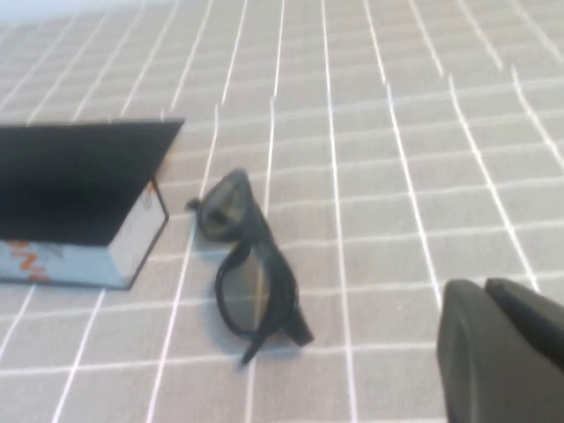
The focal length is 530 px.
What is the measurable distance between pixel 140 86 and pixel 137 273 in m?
0.285

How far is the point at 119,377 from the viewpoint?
280 mm

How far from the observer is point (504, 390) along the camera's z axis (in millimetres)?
73

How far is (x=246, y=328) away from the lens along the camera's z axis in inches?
11.43

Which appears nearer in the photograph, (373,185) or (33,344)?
(33,344)

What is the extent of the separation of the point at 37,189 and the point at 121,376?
0.152 m

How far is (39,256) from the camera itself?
328 millimetres

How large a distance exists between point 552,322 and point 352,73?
433mm

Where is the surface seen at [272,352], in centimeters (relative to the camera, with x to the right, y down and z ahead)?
(-0.4, 6.7, 27.6)

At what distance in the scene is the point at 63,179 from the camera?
1.194ft

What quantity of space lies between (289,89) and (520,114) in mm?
199

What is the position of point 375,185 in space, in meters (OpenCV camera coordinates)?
(0.065, -0.026, 0.366)

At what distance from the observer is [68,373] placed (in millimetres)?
288

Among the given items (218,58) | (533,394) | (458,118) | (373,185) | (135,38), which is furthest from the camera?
(135,38)

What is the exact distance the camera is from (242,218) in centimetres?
35.9

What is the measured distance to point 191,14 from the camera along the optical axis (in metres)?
0.702

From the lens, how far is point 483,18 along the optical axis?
1.768ft

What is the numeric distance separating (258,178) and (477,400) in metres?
0.330

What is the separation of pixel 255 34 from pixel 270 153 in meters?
0.253

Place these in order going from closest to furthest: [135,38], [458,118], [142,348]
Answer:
[142,348], [458,118], [135,38]

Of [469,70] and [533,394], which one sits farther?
[469,70]

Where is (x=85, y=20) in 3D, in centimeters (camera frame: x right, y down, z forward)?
(-27.6, -28.6, 76.3)

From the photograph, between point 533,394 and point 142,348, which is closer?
point 533,394
